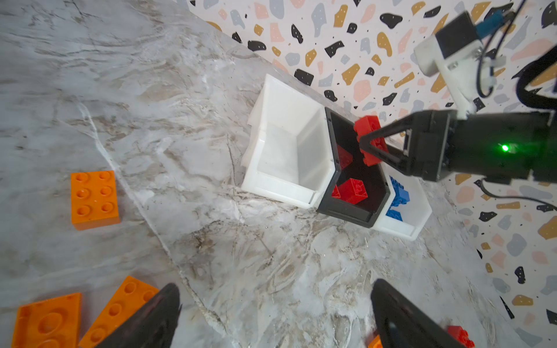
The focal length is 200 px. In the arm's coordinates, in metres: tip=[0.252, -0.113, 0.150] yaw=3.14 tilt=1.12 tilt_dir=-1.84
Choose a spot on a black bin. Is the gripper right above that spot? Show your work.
Black bin: at (343, 209)
Spot straight below the gripper: (204, 312)
Error right in the picture ≈ 0.184 m
Error up in the picture ≈ 0.131 m
Picture right, in the arm's axes = (cos(yaw), sin(yaw)) = (cos(3.14), sin(3.14)) = (-1.000, 0.002)
Picture up, in the arm's axes = (-sin(yaw), cos(yaw)) = (-0.002, -1.000)
Move = error right × picture right + error up × picture up = 0.184 × (-1.000, 0.002) + 0.131 × (-0.002, -1.000) = (-0.184, -0.131) m
Target = tip + move = (0.252, -0.113) + (-0.184, -0.131) = (0.068, -0.244) m
Length of the move = √((-0.184)² + (-0.131)²) = 0.226 m
Lined up (within 0.02 m)? 0.226 ≥ 0.02, so no
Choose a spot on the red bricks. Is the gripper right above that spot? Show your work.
Red bricks: at (352, 190)
Spot straight below the gripper: (204, 312)
Error right in the picture ≈ 0.213 m
Error up in the picture ≈ 0.172 m
Picture right, in the arm's axes = (cos(yaw), sin(yaw)) = (cos(3.14), sin(3.14)) = (-1.000, 0.002)
Picture up, in the arm's axes = (-sin(yaw), cos(yaw)) = (-0.002, -1.000)
Move = error right × picture right + error up × picture up = 0.213 × (-1.000, 0.002) + 0.172 × (-0.002, -1.000) = (-0.213, -0.172) m
Target = tip + move = (0.252, -0.113) + (-0.213, -0.172) = (0.039, -0.285) m
Length of the move = √((-0.213)² + (-0.172)²) = 0.274 m
Lined up (within 0.02 m)? 0.274 ≥ 0.02, so no
